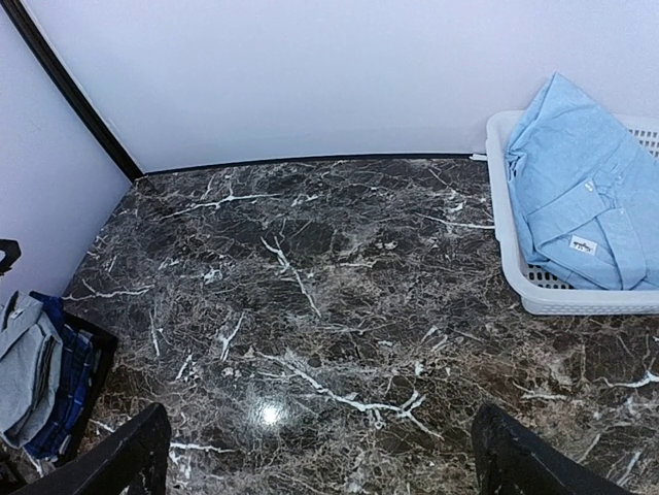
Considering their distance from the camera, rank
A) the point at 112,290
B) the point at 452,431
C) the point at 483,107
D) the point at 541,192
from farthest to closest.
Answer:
the point at 112,290, the point at 483,107, the point at 541,192, the point at 452,431

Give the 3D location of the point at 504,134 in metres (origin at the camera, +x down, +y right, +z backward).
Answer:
(-0.140, 0.226, -0.380)

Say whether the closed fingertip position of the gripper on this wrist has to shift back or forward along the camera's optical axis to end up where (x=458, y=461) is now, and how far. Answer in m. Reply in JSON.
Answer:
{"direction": "forward", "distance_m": 0.177}

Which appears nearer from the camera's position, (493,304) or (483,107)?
(493,304)

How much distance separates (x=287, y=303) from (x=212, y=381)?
0.448ft

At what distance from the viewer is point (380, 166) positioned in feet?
1.766

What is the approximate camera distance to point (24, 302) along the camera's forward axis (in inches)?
16.59

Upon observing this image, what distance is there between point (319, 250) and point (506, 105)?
34.2 centimetres

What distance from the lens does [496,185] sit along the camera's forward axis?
1.042ft

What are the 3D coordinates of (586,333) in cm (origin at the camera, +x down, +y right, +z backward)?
(9.1, 28.4, -29.5)

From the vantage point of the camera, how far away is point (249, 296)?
1.517 feet

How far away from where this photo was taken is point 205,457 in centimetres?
34.1

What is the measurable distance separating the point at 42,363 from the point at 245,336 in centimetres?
29.4

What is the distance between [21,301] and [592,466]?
2.541ft

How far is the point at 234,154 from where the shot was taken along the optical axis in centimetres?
68.7

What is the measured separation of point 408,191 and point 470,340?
0.235 m

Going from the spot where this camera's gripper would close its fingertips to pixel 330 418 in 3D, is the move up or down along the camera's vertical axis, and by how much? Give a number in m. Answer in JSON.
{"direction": "down", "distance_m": 0.123}

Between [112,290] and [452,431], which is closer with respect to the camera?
[452,431]

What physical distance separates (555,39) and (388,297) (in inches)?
15.64

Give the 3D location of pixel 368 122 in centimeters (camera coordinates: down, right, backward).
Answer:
(-20.1, 7.7, -53.7)

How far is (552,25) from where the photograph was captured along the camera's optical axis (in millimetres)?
312

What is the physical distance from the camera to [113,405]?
0.414 metres

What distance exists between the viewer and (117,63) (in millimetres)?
549

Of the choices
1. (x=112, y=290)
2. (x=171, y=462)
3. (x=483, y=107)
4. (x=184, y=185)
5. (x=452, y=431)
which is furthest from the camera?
(x=184, y=185)

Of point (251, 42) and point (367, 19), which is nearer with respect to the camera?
point (367, 19)

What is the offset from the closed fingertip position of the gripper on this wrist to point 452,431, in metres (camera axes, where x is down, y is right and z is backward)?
(0.123, 0.126, -0.197)

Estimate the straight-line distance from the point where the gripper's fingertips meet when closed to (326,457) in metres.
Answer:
0.268
